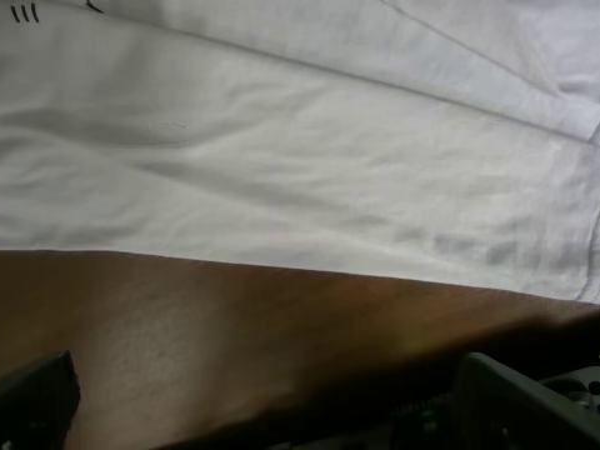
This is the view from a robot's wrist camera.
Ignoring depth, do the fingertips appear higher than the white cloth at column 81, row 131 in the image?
no
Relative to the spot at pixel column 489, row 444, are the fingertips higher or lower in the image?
higher
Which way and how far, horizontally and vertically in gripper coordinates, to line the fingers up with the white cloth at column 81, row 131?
left: 0.106 m and up: 0.023 m
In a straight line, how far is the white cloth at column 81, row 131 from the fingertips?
0.194 m
